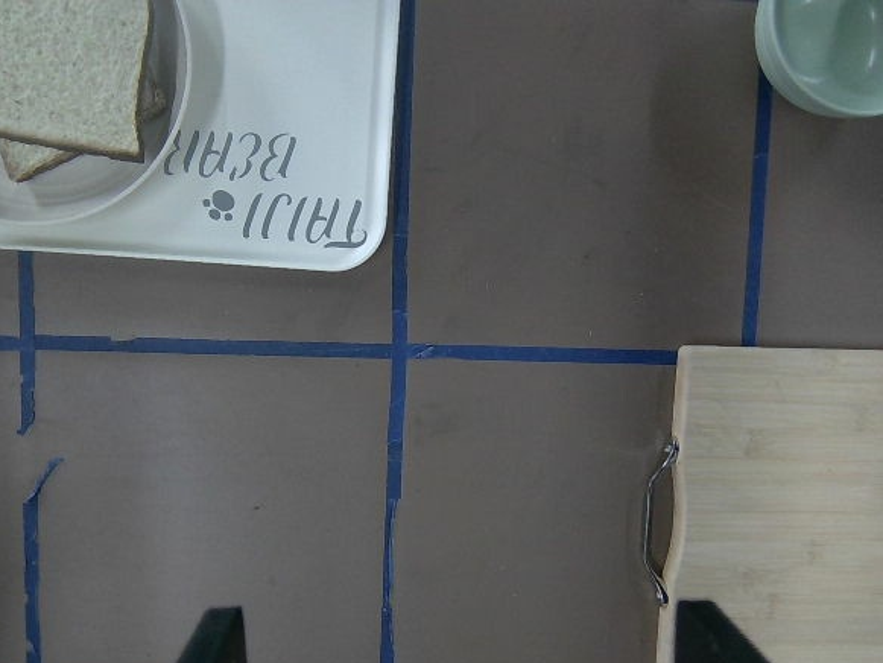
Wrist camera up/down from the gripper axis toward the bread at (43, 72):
Up
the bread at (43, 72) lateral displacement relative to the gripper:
21.8 cm to the left
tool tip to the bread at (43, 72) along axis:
25.9 cm
